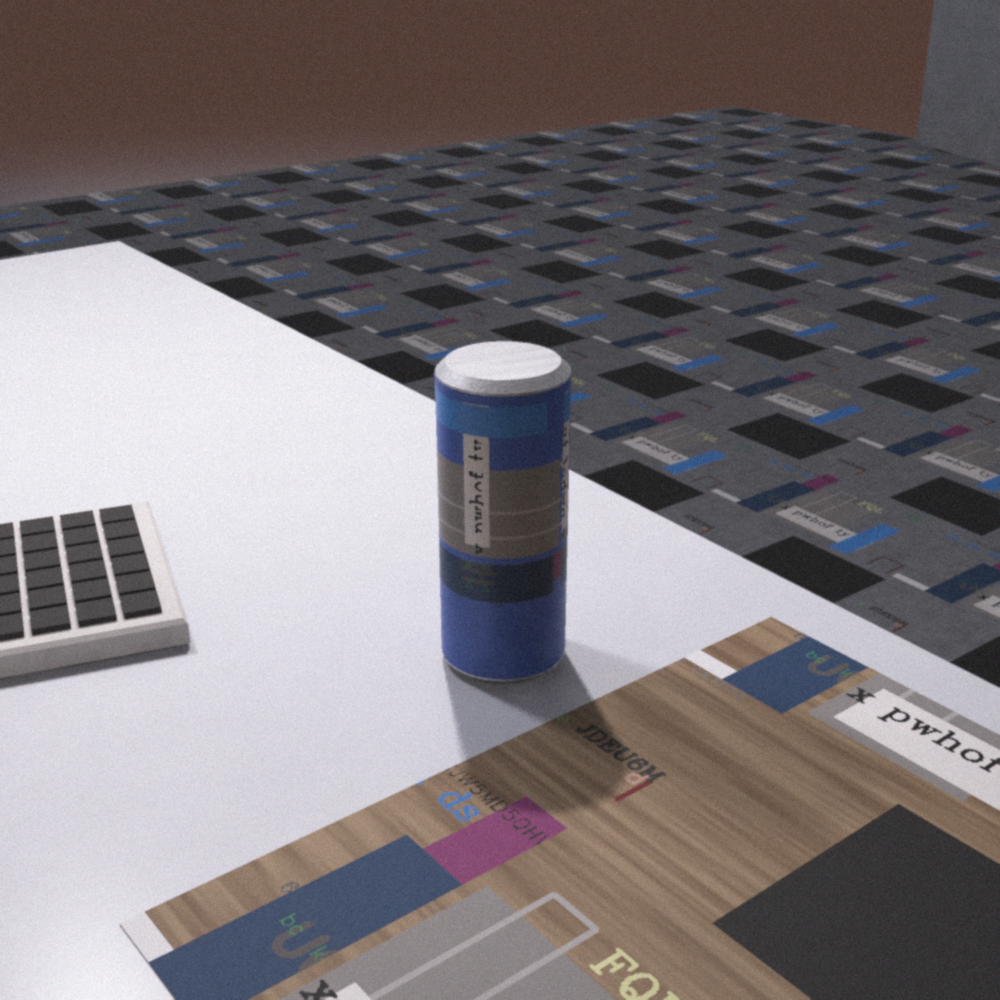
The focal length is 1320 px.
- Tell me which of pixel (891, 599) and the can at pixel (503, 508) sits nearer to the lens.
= can at pixel (503, 508)
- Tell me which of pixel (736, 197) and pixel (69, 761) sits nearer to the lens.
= pixel (69, 761)
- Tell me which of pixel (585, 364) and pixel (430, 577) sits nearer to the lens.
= pixel (430, 577)
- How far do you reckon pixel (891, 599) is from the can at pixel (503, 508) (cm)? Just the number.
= 160.7
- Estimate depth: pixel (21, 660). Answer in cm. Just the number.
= 55.2
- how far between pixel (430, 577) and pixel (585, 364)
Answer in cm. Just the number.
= 236.3
